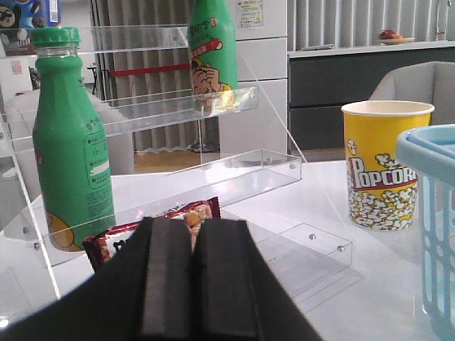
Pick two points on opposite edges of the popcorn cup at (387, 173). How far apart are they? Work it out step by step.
Actual span ≈ 19.9 cm
Edge pixels: (387, 100), (387, 230)
Span in the image = 230 - 100 = 130 px
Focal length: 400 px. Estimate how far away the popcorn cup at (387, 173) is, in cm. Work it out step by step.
Depth = focal length · actual span / span in the image = 400 · 19.9 / 130 = 61.2 cm
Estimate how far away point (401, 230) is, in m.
0.59
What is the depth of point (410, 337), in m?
0.38
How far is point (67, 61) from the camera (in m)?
0.35
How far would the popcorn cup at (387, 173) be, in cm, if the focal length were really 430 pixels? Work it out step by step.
Depth = focal length · actual span / span in the image = 430 · 19.9 / 130 = 65.8 cm
